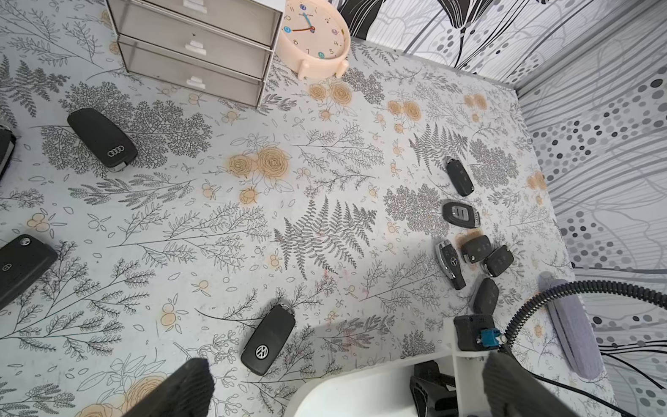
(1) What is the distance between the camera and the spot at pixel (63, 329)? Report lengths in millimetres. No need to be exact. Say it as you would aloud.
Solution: Two hundred sixty millimetres
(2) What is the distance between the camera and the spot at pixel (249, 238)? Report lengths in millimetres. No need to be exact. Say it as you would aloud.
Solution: Three hundred forty-six millimetres
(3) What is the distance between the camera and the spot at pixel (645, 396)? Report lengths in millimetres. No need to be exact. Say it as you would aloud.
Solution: Five hundred forty-nine millimetres
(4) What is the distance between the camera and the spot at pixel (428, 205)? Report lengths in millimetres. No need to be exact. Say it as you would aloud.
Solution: Four hundred seventy-six millimetres
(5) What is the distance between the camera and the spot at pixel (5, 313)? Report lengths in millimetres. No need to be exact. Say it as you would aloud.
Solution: Two hundred fifty millimetres
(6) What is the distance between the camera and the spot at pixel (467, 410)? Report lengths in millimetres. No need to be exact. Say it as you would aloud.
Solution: Two hundred sixty-five millimetres
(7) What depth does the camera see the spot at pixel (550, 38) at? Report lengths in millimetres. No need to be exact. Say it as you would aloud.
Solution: Six hundred seventeen millimetres
